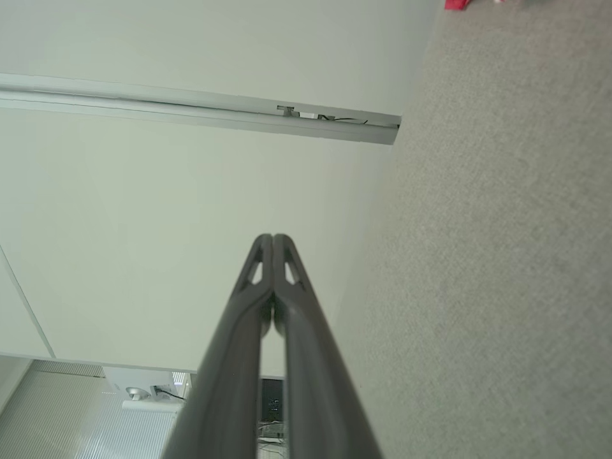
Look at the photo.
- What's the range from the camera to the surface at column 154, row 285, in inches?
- 36.0in
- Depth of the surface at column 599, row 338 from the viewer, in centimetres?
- 14.0cm
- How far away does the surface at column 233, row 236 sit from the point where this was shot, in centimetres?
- 82.8cm
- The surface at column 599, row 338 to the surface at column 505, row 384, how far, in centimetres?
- 6.3cm
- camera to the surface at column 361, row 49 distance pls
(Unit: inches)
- 23.2in
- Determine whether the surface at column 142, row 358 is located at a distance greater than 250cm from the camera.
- no
